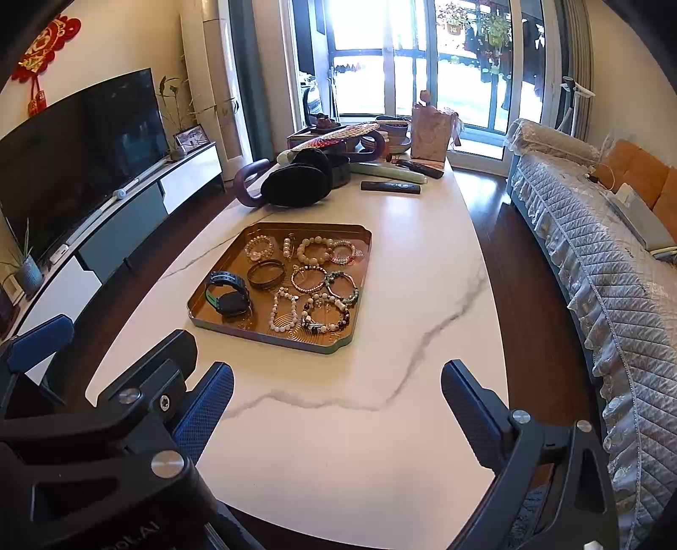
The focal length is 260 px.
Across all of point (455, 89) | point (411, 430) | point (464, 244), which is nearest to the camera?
point (411, 430)

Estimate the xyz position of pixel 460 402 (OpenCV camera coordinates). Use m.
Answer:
(0.049, 0.045, 0.087)

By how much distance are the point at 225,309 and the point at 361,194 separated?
0.41 meters

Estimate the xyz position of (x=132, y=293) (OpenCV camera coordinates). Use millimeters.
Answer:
(-1039, 29, 1029)

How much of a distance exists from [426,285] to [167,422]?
363mm

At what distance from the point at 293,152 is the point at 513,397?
0.95 metres

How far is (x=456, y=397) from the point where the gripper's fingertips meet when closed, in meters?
0.06

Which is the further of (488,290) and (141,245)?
(141,245)

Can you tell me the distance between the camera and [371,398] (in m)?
0.26

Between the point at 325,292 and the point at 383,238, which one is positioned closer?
the point at 325,292

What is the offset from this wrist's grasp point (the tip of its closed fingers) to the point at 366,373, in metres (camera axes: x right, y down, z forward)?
(0.032, 0.060, 0.151)

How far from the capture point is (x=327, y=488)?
193 millimetres

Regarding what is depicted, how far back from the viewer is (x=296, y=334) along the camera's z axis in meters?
0.32

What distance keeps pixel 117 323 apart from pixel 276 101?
1.98 meters

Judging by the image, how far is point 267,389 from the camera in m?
0.27

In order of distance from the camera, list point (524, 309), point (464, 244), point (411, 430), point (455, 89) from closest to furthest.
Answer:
point (411, 430), point (464, 244), point (524, 309), point (455, 89)

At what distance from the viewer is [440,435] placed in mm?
220

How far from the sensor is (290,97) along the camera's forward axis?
1.70m

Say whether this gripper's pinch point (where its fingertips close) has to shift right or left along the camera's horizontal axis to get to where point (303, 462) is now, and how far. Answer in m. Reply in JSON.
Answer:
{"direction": "left", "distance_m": 0.034}

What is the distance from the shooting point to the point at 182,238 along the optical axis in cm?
131.9

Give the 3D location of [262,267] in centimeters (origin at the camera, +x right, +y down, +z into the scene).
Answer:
(-12.5, -3.5, 42.4)

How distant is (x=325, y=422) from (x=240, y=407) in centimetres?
9.6

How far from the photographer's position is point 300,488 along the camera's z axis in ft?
0.63

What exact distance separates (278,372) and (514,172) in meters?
1.68

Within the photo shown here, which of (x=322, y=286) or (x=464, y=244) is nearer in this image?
(x=322, y=286)

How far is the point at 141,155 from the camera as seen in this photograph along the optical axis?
101.6 cm

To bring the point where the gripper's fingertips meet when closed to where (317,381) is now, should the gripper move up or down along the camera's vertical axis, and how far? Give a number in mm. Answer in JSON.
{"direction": "down", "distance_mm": 68}
